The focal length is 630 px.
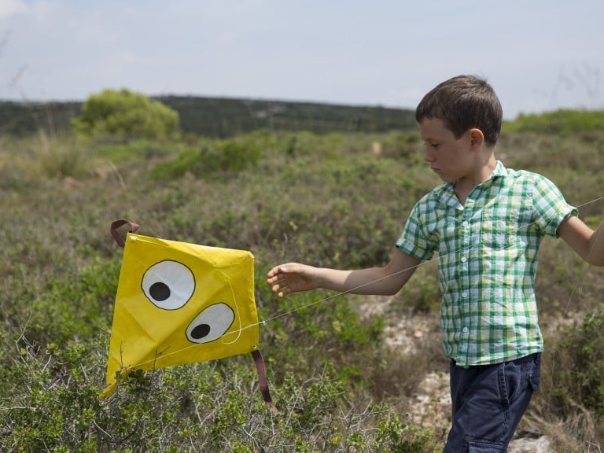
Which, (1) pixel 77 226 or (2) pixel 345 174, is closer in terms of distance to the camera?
(1) pixel 77 226

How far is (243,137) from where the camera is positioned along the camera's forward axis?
512 inches

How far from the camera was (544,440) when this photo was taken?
294 centimetres

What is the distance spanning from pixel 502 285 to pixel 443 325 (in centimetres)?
27

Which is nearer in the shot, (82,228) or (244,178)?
(82,228)

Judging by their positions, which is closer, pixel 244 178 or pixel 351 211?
pixel 351 211

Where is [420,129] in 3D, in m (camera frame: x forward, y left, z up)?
(2.20, -0.42, 0.34)

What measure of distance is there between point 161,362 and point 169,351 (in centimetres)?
5

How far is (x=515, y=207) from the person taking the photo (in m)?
2.13

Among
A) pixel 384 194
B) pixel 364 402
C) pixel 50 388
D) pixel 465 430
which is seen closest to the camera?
pixel 465 430

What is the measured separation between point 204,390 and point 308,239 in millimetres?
2596

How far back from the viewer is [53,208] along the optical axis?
7.21 m

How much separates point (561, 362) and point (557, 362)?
0.06 ft

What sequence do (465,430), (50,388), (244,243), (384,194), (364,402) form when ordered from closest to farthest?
(465,430) → (50,388) → (364,402) → (244,243) → (384,194)

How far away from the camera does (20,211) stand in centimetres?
692

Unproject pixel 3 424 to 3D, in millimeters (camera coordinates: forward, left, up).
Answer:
(2387, 1110, -737)

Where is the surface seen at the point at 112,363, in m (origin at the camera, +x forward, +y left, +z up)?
(2.19, 0.65, -0.47)

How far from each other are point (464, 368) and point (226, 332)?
842 mm

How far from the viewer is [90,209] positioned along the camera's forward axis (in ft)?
22.2

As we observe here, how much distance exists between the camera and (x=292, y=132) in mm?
13916

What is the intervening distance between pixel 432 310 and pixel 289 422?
2187 millimetres

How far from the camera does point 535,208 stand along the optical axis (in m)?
2.12

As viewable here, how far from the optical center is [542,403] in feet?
10.4
